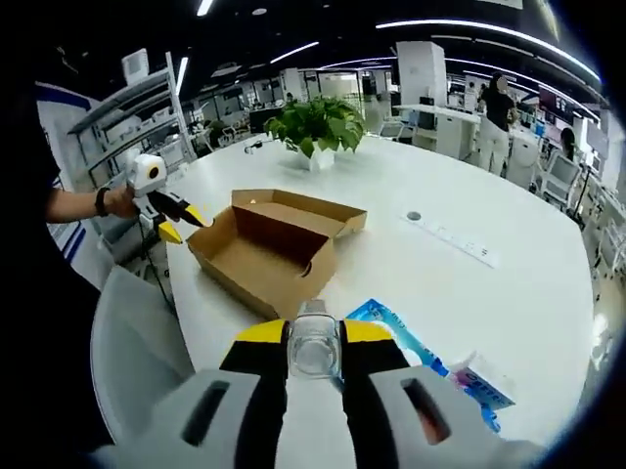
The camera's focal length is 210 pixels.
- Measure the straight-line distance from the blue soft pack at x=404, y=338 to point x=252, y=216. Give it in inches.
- around 15.5 inches
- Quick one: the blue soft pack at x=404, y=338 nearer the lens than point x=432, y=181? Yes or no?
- yes
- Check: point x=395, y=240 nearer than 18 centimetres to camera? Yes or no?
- no
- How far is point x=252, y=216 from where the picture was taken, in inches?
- around 18.2 inches
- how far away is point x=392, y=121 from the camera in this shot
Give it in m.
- around 2.735 metres
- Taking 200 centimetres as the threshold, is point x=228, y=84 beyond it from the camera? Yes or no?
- yes
